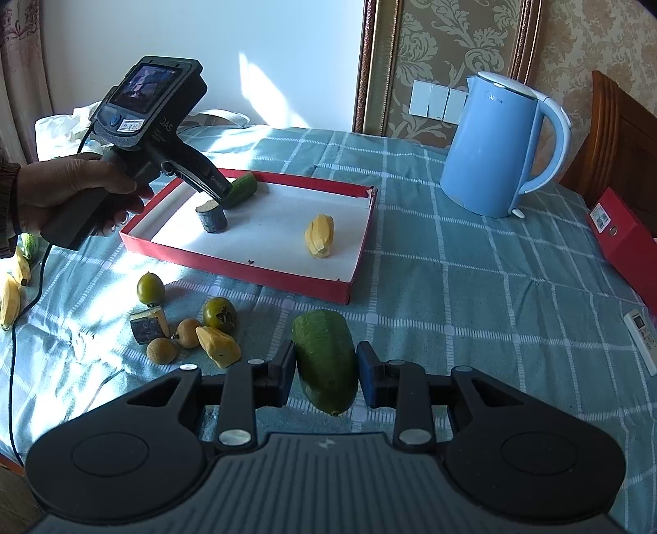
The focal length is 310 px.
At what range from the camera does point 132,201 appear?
234 mm

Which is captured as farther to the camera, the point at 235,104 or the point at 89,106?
the point at 235,104

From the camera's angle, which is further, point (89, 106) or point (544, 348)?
point (89, 106)

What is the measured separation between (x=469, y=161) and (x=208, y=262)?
42.2 cm

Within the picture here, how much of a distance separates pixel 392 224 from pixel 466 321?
0.585ft

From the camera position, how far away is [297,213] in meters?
0.430

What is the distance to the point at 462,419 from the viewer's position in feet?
0.222

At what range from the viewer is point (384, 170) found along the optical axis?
544 millimetres

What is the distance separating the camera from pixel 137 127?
181 mm

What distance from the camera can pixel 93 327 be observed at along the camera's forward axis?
28.1 centimetres

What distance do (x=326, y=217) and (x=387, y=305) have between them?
0.125 meters

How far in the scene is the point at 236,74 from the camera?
71.3 centimetres

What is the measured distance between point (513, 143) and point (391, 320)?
1.117 ft

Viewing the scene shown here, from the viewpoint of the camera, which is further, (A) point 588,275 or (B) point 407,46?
(B) point 407,46

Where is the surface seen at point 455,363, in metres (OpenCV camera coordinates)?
(0.134, 0.093, 0.288)

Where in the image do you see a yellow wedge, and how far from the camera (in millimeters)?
(217, 346), 246 millimeters

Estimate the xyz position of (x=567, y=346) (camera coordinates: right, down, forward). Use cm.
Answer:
(31.2, 9.3, 29.8)

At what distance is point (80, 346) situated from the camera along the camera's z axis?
26.2 centimetres

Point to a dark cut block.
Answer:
[150, 324]
